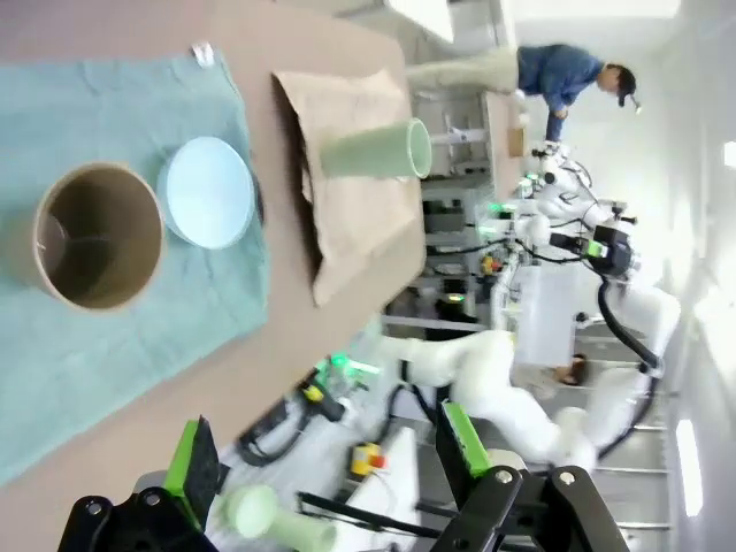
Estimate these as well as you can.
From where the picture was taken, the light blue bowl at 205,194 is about 39.6 cm away.
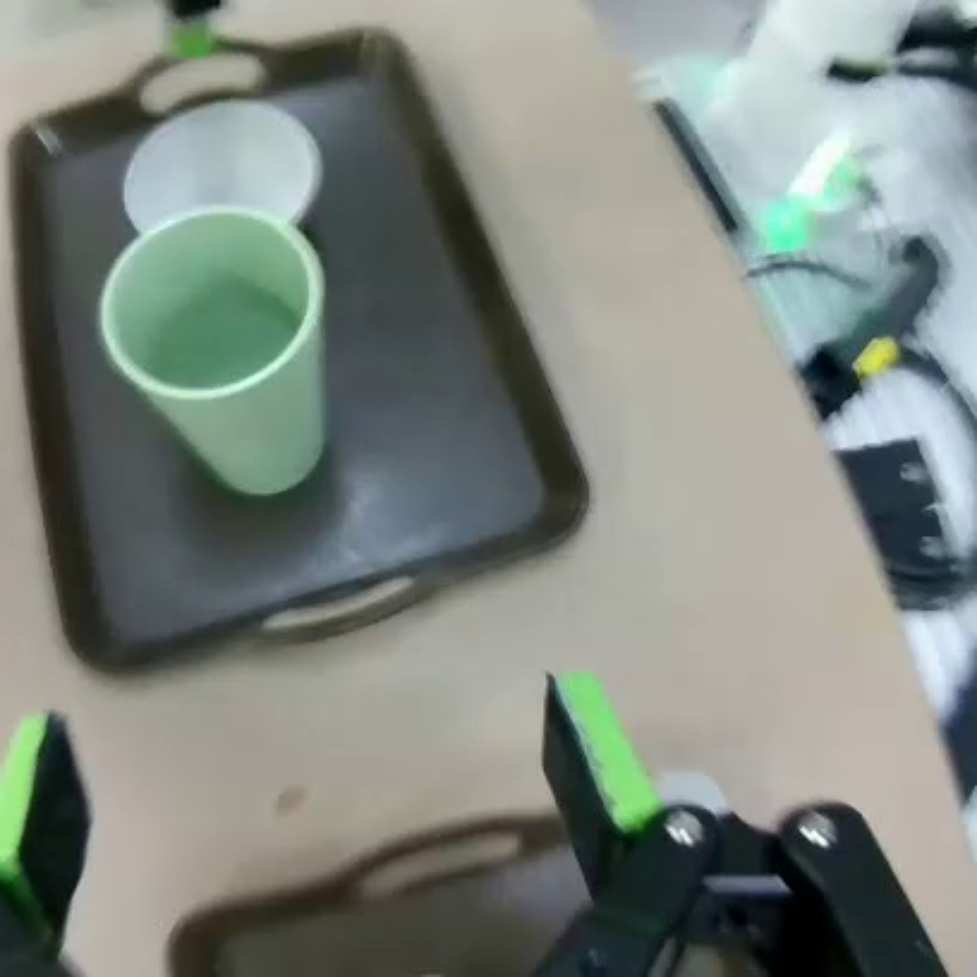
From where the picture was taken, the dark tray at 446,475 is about 47.7 cm away.
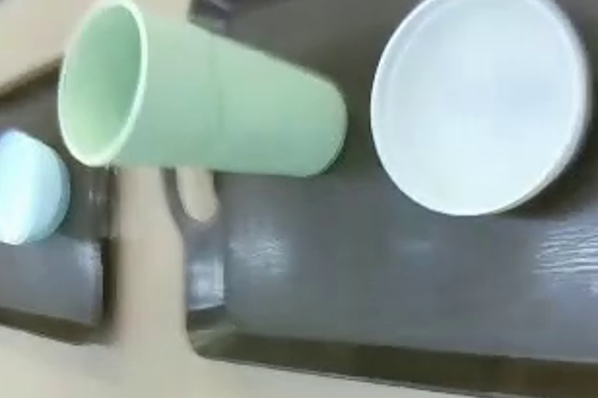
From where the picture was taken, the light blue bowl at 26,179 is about 66.2 cm away.
